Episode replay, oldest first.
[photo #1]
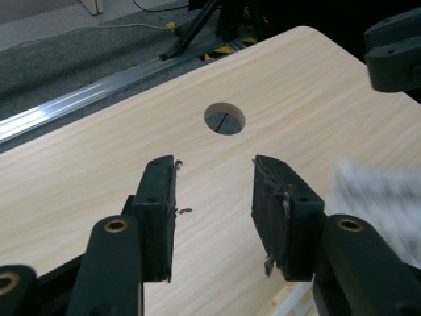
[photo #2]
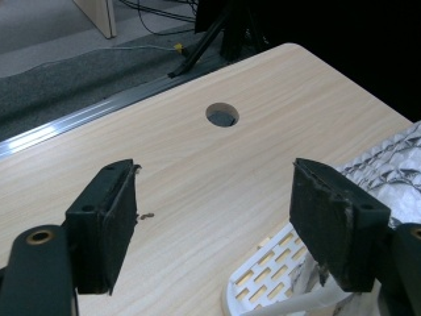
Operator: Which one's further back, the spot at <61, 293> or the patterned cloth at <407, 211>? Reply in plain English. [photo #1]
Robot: Looking at the spot at <61, 293> and the patterned cloth at <407, 211>, the one further back is the patterned cloth at <407, 211>.
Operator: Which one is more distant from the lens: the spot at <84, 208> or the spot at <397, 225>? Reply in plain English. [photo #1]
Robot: Ranking the spot at <84, 208> and the spot at <397, 225> by depth, the farther comes out as the spot at <397, 225>.
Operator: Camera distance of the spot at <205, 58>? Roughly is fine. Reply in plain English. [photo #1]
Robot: The scene depth at the spot at <205, 58> is 134 cm.
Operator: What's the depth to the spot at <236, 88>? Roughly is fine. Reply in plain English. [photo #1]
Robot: The distance between the camera and the spot at <236, 88> comes out to 37 cm.
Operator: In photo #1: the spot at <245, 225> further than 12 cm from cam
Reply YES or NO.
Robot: YES
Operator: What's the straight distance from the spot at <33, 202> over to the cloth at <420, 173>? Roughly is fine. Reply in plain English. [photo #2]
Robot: The real-world distance between the spot at <33, 202> and the cloth at <420, 173> is approximately 34 cm.
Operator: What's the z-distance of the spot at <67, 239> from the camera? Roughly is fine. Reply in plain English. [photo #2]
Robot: The picture puts the spot at <67, 239> at a depth of 7 cm.
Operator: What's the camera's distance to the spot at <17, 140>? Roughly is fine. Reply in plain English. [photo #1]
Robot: The spot at <17, 140> appears at a camera distance of 97 cm.
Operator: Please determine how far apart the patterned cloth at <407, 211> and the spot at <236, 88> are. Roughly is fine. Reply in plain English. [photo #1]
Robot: The straight-line distance between the patterned cloth at <407, 211> and the spot at <236, 88> is 23 cm.
